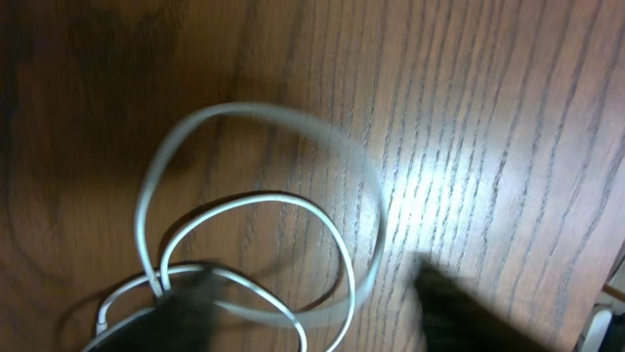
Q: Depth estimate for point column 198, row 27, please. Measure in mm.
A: 114mm
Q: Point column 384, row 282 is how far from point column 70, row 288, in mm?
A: 147mm
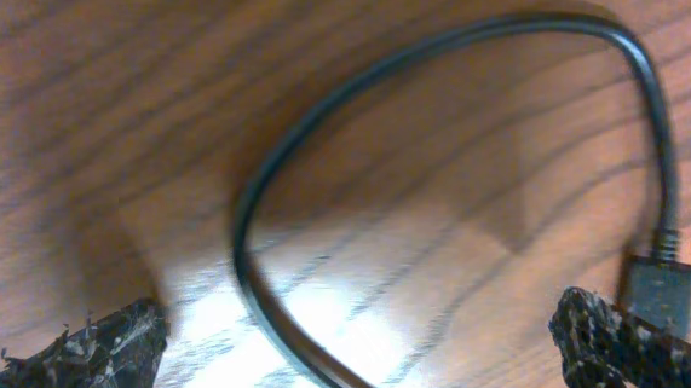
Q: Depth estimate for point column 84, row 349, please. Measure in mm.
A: 68mm
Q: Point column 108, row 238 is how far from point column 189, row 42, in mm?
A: 49mm
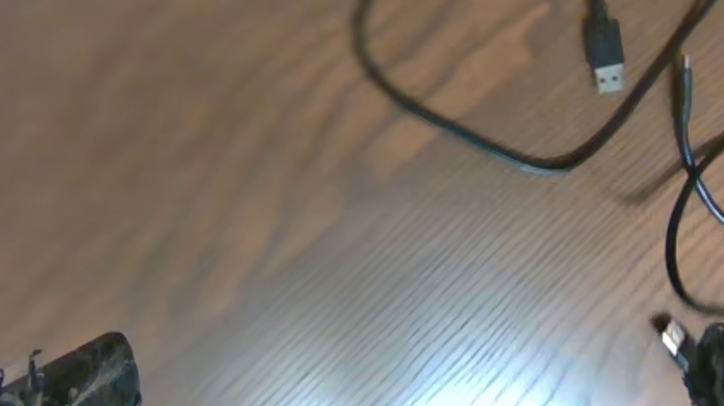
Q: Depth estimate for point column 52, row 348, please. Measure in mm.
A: 281mm
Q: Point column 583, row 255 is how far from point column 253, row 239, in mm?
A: 166mm
